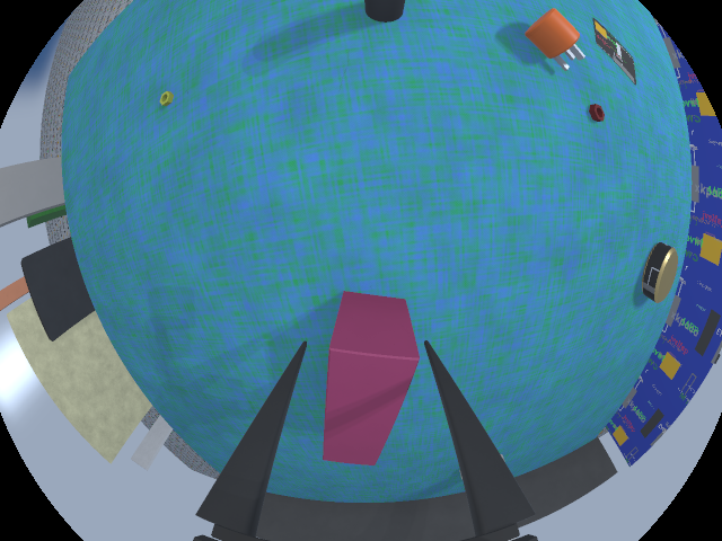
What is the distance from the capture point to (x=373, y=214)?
0.172 m

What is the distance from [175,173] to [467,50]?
270 millimetres

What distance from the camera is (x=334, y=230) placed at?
0.178m

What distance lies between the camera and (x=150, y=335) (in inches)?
9.33

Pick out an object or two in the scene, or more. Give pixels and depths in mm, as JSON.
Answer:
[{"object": "block", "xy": [367, 375], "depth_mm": 131}, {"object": "nut", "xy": [166, 98], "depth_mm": 134}]

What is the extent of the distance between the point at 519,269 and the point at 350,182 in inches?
6.32

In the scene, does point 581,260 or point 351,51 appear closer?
point 351,51

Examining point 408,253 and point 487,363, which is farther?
point 487,363

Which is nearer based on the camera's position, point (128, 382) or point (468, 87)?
point (468, 87)

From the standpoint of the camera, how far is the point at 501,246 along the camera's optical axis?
174mm

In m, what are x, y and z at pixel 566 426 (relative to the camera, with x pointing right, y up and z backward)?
(0.419, -0.318, -0.287)

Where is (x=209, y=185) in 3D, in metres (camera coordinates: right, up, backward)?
(-0.128, 0.072, -0.167)

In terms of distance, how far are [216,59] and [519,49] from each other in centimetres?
26.1

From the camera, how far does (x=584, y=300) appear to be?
0.188m

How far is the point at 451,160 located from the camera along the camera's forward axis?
154 mm

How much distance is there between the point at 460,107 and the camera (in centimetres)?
13.9

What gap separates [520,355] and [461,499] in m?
0.509

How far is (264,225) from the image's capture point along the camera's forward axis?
7.02 inches
